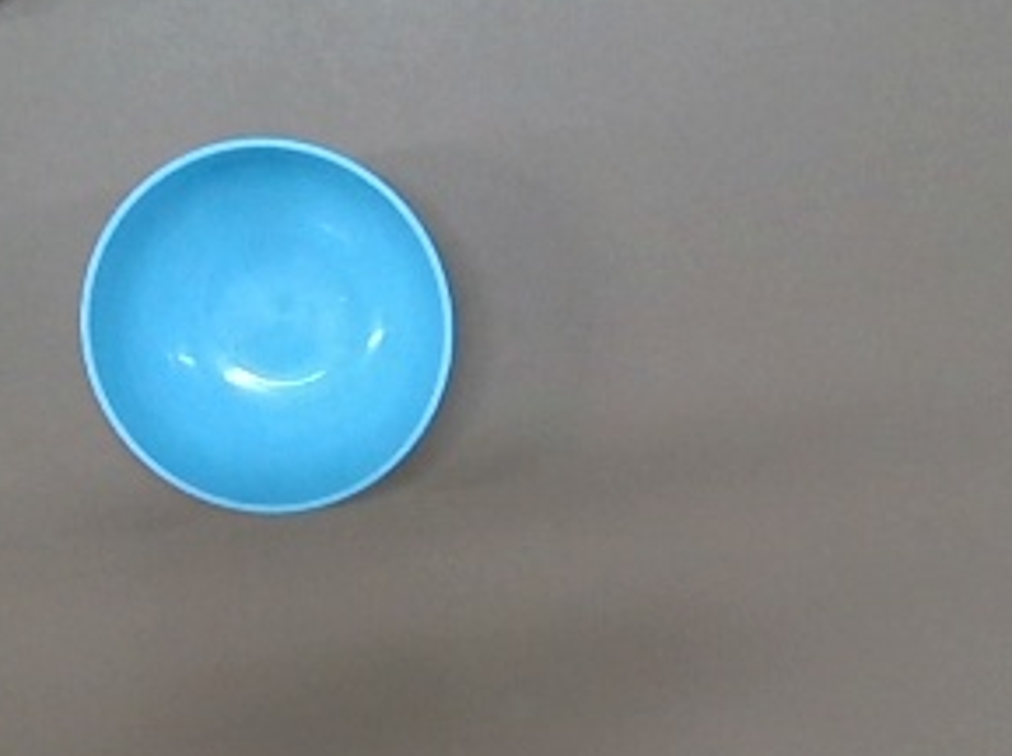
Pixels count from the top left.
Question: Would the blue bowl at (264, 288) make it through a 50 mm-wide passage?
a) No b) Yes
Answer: a)

